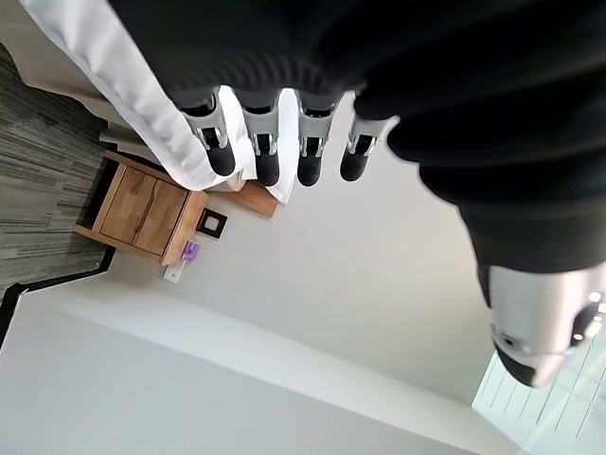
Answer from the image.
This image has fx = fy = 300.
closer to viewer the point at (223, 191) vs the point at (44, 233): the point at (44, 233)
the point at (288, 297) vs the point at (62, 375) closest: the point at (62, 375)
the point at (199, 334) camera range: 1.21m
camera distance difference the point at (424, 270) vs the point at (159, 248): 0.41m
